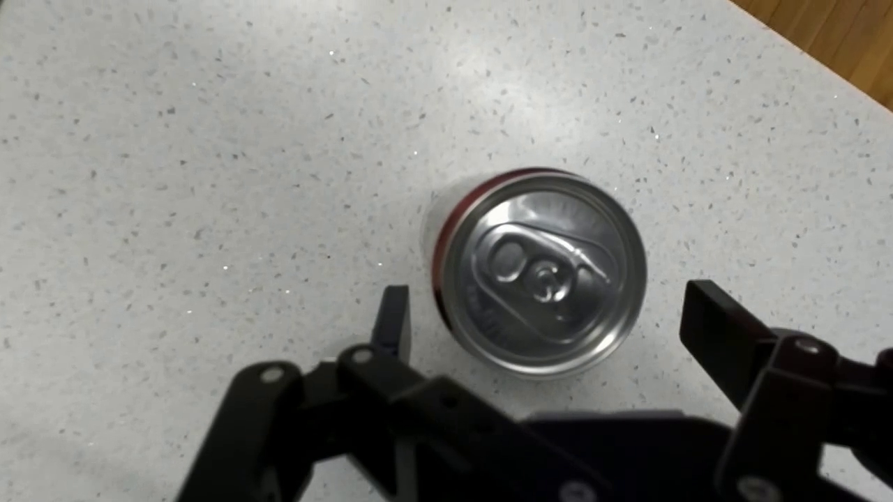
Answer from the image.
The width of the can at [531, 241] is 5.6 centimeters.
